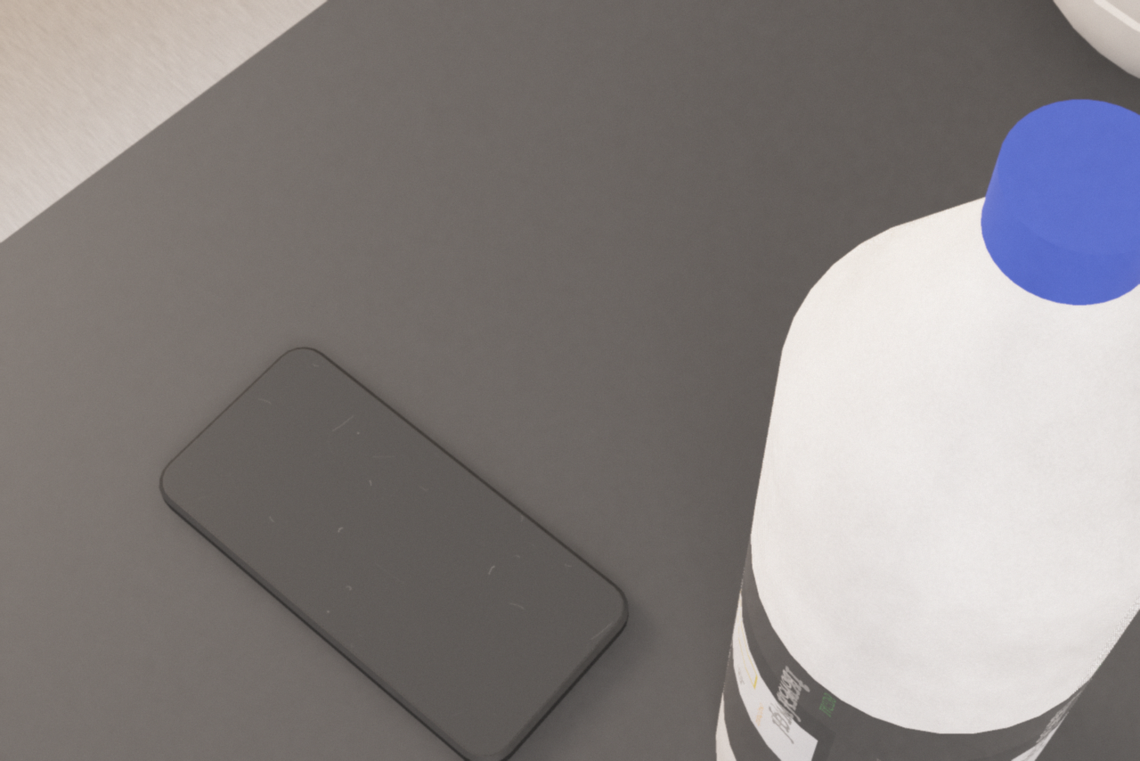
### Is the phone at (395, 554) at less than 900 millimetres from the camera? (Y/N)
Y.

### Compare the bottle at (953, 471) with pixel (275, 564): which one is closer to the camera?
bottle at (953, 471)

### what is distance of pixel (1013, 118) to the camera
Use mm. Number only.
690

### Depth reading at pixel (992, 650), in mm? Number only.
377

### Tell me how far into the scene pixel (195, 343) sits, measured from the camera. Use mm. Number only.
652

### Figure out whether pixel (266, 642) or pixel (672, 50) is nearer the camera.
pixel (266, 642)

